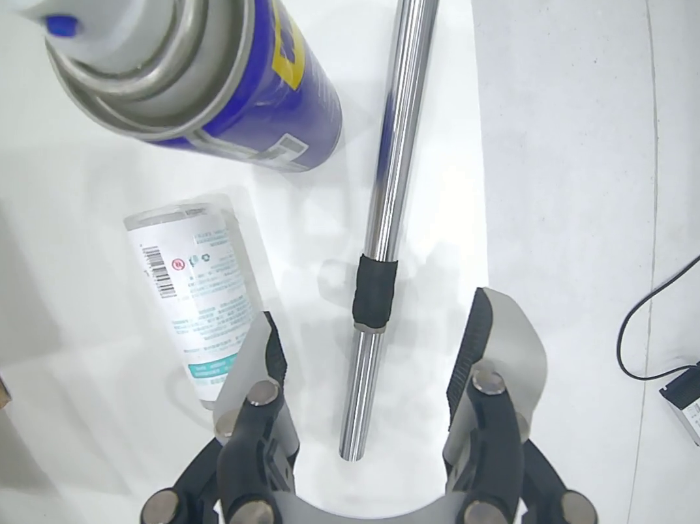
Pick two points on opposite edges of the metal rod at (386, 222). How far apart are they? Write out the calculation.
True size ≈ 1.6 cm
Edges: (368, 220), (402, 225)
Size in the image = √((402 − 368)² + (225 − 220)²) = 34 px
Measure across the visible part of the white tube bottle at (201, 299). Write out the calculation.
True size ≈ 4.6 cm
Edges: (163, 316), (254, 276)
Size in the image = √((254 − 163)² + (316 − 276)²) = 99 px
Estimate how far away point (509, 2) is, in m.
0.57
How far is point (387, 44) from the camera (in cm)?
13.0
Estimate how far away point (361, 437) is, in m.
0.18
